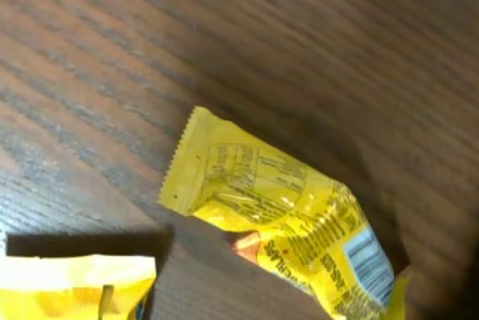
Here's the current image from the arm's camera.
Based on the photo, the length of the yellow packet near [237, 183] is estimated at 10.1 cm.
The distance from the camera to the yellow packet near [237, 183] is 16.5 cm.
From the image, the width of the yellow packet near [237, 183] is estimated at 4.2 cm.
